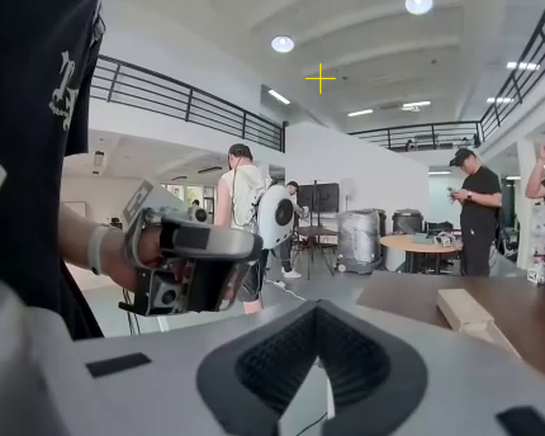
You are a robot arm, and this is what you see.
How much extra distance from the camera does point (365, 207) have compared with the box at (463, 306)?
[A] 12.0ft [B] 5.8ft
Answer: A
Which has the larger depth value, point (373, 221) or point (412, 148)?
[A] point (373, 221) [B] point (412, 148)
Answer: B
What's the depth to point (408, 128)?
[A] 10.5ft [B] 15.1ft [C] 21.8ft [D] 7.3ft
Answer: B
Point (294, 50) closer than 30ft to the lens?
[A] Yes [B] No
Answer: A
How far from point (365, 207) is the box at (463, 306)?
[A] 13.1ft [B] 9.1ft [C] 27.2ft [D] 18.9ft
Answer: A
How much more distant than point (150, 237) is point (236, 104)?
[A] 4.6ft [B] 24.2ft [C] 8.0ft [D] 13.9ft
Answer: D
